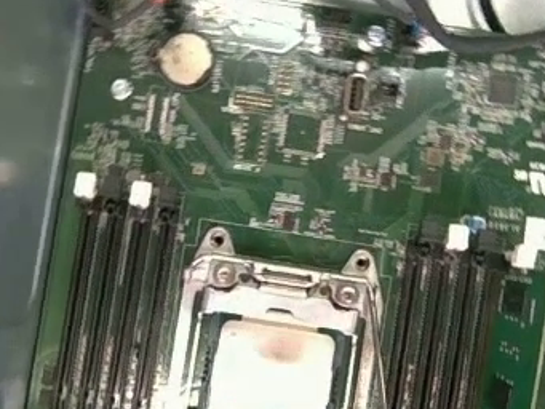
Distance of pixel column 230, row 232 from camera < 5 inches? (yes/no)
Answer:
no
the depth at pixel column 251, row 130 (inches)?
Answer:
9.7 inches
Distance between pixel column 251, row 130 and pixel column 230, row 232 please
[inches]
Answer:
1.6 inches
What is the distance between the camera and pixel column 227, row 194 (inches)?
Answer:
9.6 inches
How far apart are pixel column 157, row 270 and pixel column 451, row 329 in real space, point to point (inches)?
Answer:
4.4 inches
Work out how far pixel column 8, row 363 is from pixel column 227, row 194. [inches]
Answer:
4.0 inches
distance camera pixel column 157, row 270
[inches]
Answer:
9.3 inches
